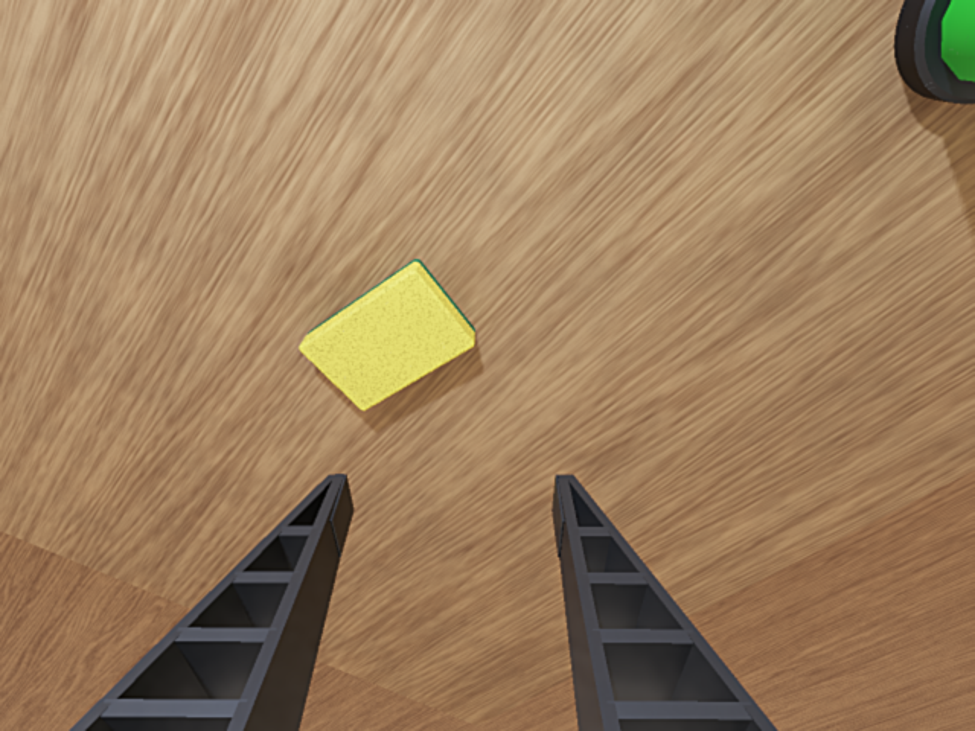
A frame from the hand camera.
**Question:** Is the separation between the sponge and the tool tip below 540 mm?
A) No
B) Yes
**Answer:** B

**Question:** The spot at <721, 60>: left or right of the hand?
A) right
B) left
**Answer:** A

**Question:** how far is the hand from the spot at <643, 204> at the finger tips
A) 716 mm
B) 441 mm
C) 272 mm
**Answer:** C

